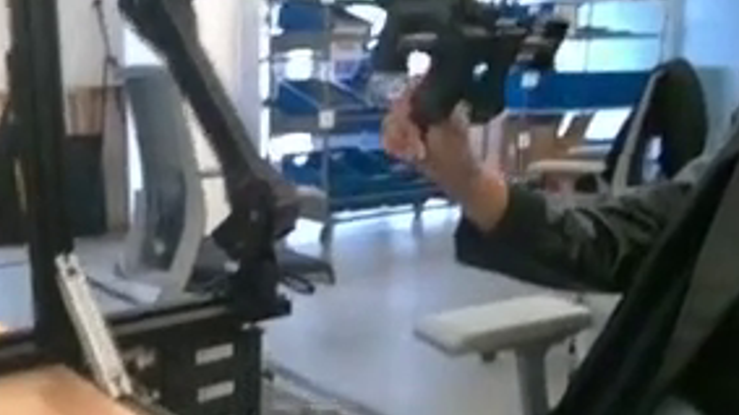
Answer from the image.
Between point (129, 322) and point (48, 392), the one lying at greater depth is point (129, 322).
Measured from the camera, point (719, 311) is 81 cm away.
Point (622, 249) is at a depth of 86 cm.
How much farther point (338, 301) is than point (698, 285) from the camera: 306 cm.
